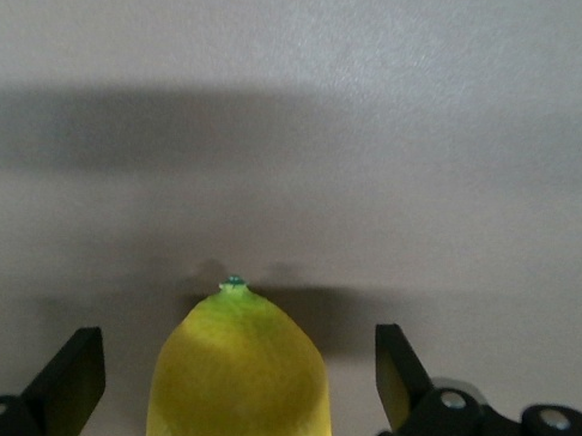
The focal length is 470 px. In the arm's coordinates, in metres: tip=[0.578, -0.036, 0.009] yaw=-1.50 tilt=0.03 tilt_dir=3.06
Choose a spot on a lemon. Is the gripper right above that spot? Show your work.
Lemon: pixel (237, 382)
Going straight down, the gripper lands at: (240, 332)
Offset right in the picture: about 0.001 m
Offset up in the picture: about 0.004 m
Picture right, in the arm's axes = (cos(yaw), sin(yaw)) = (cos(-1.50), sin(-1.50)) = (0.071, -0.997)
Picture up, in the arm's axes = (-sin(yaw), cos(yaw)) = (0.997, 0.071)
Move = offset right * picture right + offset up * picture up = 0.001 * (0.071, -0.997) + 0.004 * (0.997, 0.071) = (0.004, -0.001) m
Goal = tip + move = (0.578, -0.036) + (0.004, -0.001) = (0.582, -0.037) m
Length of the move = sqrt(0.004^2 + (-0.001)^2) = 0.004 m
Lined up (within 0.02 m)? 0.004 < 0.02, so yes
